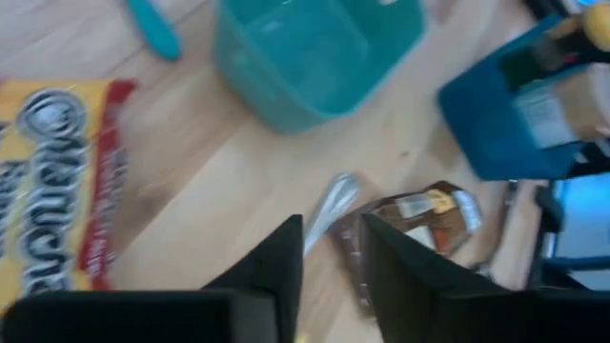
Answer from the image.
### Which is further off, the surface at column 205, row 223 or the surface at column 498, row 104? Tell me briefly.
Farther: the surface at column 498, row 104

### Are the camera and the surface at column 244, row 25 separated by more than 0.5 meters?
no

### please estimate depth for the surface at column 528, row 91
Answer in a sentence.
It's about 0.27 meters away.

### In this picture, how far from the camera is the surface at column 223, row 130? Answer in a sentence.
It's about 0.20 meters away.

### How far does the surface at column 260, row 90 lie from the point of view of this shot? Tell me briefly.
Depth: 0.18 meters.

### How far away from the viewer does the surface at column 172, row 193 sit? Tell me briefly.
About 0.18 meters from the camera.

